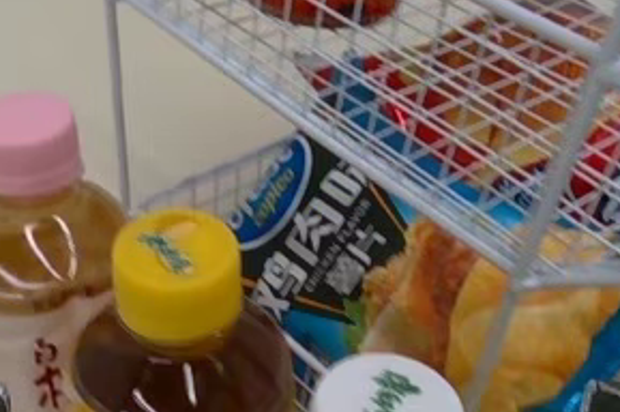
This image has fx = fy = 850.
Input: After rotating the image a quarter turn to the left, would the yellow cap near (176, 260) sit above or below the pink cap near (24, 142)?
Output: above
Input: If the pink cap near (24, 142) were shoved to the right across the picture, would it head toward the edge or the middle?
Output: the middle
